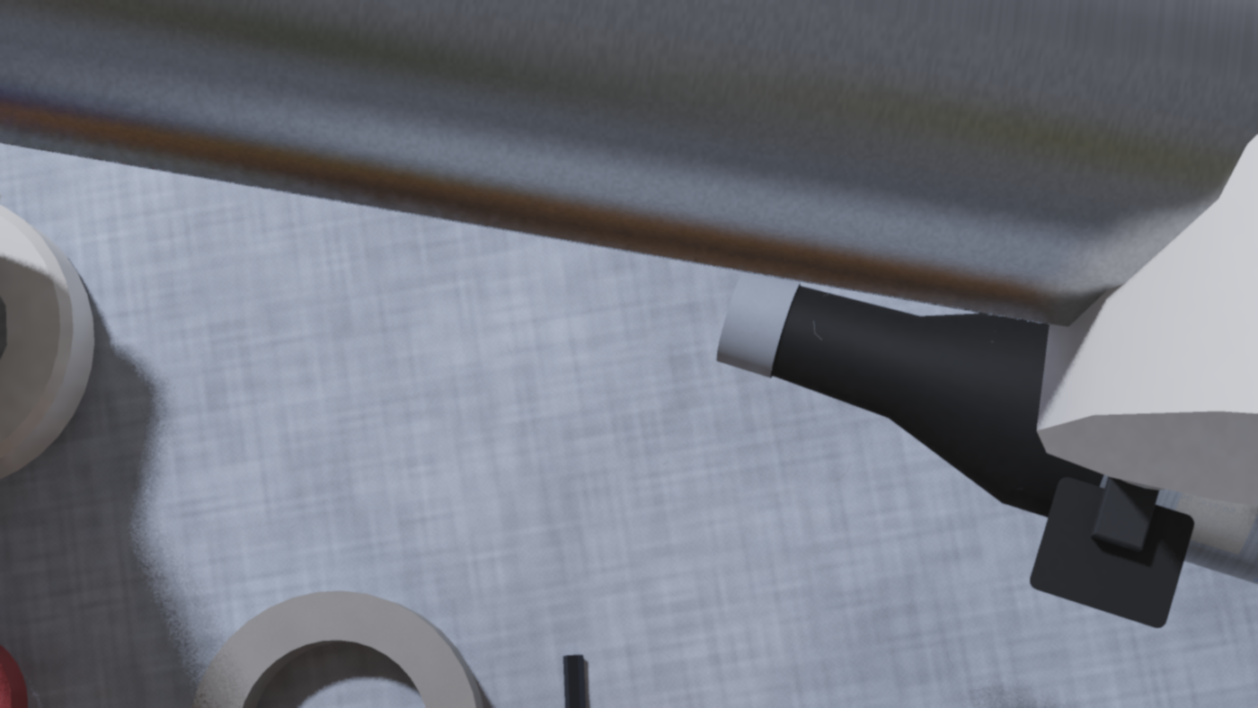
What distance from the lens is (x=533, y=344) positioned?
81.0 cm

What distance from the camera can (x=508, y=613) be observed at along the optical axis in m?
0.791

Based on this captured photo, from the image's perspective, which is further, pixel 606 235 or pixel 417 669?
pixel 417 669

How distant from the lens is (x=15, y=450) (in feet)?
2.569

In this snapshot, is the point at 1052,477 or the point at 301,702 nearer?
the point at 1052,477

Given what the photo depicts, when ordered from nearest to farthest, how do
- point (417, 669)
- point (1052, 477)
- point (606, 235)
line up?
point (606, 235) → point (1052, 477) → point (417, 669)

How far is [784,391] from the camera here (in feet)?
2.630

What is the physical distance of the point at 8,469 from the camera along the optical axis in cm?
79.8

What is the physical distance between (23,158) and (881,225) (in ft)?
2.121

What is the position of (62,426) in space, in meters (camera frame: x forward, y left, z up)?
(0.805, 0.233, -0.030)

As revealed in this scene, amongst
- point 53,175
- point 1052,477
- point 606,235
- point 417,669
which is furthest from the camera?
point 53,175

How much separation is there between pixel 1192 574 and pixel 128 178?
470mm

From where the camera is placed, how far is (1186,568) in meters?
0.782

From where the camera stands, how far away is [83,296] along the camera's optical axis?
2.659 ft

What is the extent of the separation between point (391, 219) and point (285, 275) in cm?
5.0

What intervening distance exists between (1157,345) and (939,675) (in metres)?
0.540

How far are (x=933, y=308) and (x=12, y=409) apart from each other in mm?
374

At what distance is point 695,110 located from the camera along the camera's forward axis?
0.250 metres

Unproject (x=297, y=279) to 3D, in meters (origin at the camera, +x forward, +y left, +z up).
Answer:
(0.819, 0.139, 0.031)

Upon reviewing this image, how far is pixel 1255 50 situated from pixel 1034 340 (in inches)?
12.15

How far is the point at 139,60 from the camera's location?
0.250 meters

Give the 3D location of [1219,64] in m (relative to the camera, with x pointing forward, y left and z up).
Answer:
(0.250, -0.076, 0.037)
